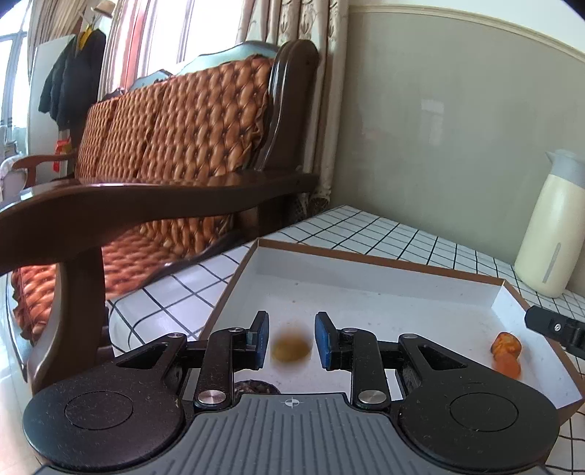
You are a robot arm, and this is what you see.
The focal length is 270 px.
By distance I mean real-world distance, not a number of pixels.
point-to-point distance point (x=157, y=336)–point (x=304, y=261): 17 centimeters
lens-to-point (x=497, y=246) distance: 49 centimeters
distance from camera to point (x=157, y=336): 21 centimeters
